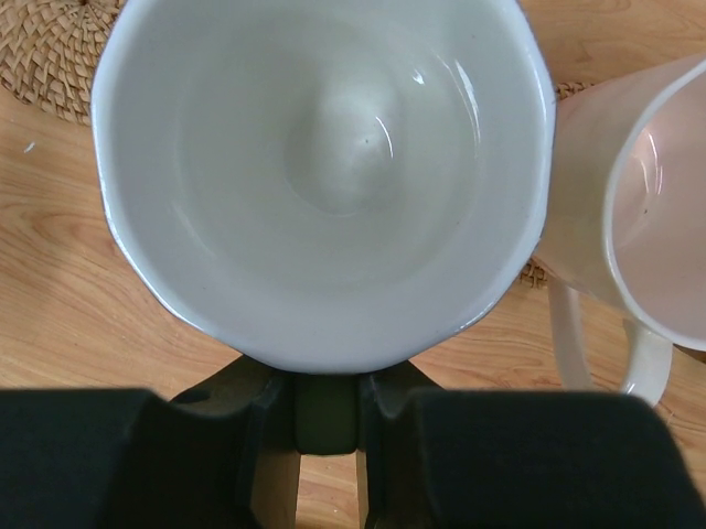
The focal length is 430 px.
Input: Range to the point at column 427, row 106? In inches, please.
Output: ~4.0 inches
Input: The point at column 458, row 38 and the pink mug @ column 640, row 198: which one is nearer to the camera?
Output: the point at column 458, row 38
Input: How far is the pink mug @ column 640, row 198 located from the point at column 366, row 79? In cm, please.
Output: ~17.3 centimetres
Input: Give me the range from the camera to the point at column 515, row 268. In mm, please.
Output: ~82 millimetres
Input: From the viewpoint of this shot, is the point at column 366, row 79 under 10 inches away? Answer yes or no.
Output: yes
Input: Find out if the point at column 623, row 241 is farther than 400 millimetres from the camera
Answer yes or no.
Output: no
